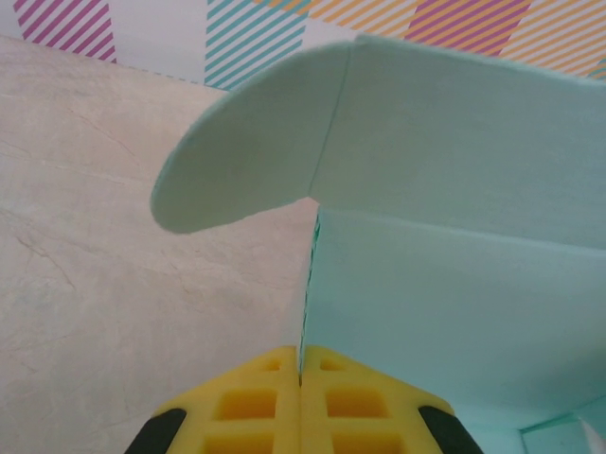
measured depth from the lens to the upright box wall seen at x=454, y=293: 12cm
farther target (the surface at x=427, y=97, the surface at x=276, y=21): the surface at x=276, y=21
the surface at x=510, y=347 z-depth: 14cm
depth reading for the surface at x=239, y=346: 21cm
